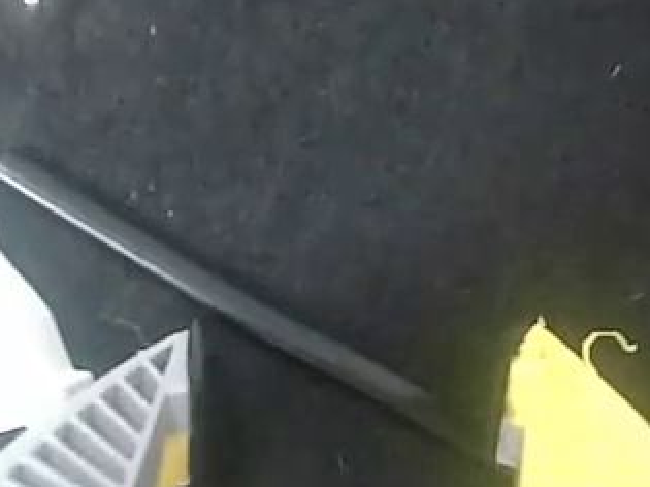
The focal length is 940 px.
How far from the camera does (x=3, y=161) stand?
120mm

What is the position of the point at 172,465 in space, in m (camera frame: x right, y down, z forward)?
(-0.017, 0.025, 0.107)

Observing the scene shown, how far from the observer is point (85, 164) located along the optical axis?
0.400 ft

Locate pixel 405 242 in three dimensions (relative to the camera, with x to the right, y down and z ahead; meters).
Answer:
(0.011, 0.000, 0.127)

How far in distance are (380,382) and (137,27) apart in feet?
0.186

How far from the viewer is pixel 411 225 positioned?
127mm

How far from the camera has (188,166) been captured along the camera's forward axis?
0.404 ft

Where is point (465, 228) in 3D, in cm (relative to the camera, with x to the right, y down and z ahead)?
(1.9, -0.2, 12.7)

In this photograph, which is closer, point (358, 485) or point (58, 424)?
point (58, 424)

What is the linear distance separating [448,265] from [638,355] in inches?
1.15

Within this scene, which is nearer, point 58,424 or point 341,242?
point 58,424

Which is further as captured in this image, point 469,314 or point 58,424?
point 469,314

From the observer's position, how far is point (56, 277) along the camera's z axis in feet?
0.401

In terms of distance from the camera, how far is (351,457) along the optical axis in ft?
0.417

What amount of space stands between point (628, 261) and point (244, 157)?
0.178 feet

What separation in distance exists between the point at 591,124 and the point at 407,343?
0.127ft

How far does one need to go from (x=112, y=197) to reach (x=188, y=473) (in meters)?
0.037

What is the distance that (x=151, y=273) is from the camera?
0.123m

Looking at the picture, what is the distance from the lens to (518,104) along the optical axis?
0.127m

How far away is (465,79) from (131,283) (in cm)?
5.2

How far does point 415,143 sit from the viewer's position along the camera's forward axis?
12.6cm
